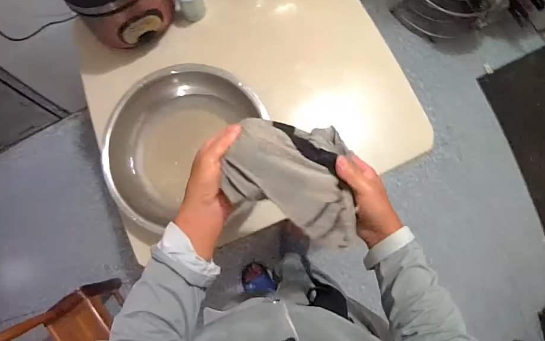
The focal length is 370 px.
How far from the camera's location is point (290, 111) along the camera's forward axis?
3.214ft

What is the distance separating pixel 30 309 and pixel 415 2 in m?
2.38

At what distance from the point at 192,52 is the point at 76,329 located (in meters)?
1.00

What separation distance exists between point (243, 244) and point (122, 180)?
87.5cm

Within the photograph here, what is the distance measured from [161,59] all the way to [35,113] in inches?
35.93

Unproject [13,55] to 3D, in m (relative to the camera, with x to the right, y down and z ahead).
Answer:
(-0.969, -0.406, 1.063)

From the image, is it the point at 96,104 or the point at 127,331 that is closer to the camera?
the point at 127,331

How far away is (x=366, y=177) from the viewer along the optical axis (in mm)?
476

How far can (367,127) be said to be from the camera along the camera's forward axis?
942mm

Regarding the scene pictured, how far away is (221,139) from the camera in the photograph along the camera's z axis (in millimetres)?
465

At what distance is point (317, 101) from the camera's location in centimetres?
96.2

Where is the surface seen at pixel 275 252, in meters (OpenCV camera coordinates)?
(0.011, 0.328, 1.438)

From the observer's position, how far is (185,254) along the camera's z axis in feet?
1.41

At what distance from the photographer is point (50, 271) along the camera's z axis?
1.42m

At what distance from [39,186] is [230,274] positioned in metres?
0.95

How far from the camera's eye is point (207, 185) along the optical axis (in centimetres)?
45.0

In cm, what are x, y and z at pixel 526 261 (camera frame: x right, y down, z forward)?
(120.6, 46.1, 140.9)

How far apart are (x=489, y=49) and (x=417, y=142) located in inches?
42.34

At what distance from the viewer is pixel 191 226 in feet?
1.47
